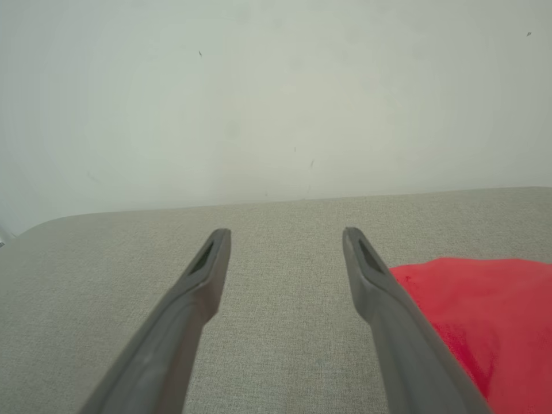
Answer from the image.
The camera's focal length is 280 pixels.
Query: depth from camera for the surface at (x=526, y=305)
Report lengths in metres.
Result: Depth: 0.159 metres.
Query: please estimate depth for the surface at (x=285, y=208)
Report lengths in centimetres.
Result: 46.0 centimetres.
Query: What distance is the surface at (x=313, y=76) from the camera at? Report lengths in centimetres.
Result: It's roughly 51.3 centimetres from the lens.
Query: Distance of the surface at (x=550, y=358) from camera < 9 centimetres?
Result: no
